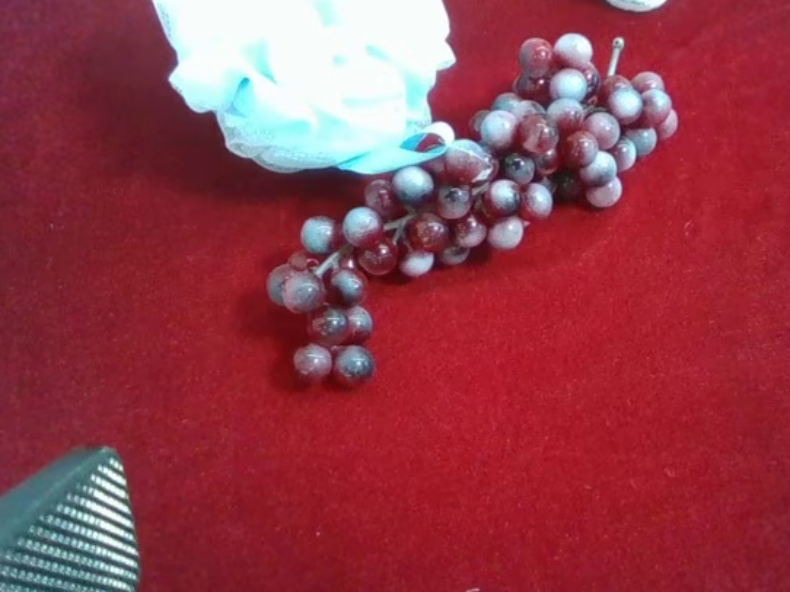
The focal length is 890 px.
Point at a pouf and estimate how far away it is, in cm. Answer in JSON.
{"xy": [299, 43], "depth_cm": 40.8}
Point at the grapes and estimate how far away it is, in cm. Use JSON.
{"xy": [481, 196], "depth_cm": 41.4}
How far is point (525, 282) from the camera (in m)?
0.441
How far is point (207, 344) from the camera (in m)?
0.411
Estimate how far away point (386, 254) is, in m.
0.412
